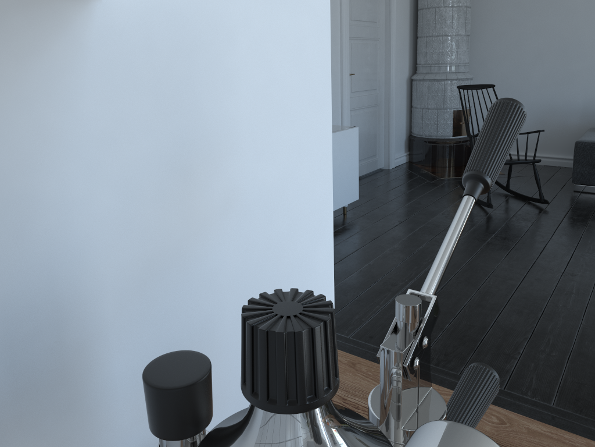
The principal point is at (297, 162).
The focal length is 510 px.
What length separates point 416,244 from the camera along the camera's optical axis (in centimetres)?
356

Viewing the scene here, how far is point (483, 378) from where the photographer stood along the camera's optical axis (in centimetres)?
37

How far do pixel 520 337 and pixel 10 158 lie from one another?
2488 mm

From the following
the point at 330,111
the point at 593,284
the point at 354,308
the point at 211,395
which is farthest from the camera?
the point at 593,284

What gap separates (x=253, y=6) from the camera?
1.71ft

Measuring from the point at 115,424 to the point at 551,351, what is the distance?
229cm

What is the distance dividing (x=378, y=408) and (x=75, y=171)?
0.27 m

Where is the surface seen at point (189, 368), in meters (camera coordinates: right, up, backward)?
(-0.04, -0.08, -0.21)

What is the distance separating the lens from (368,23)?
542 centimetres

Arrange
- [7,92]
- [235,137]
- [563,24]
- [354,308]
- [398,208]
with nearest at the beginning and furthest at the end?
[7,92], [235,137], [354,308], [398,208], [563,24]

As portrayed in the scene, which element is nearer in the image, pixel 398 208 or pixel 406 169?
pixel 398 208

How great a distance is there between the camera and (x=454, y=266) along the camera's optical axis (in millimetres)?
3169

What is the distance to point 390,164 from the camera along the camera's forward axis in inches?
235

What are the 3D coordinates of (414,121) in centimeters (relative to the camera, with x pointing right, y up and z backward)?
(142, 50, -621)

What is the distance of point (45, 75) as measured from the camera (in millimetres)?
357

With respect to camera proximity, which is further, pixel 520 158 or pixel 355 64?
pixel 520 158

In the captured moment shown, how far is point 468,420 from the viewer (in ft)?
1.10

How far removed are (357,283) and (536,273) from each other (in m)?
1.07

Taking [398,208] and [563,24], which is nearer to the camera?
[398,208]

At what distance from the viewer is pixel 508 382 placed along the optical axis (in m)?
2.04

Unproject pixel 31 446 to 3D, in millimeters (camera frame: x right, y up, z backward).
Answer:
(-194, -207, -373)

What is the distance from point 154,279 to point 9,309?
123 mm

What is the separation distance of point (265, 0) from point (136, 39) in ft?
0.56
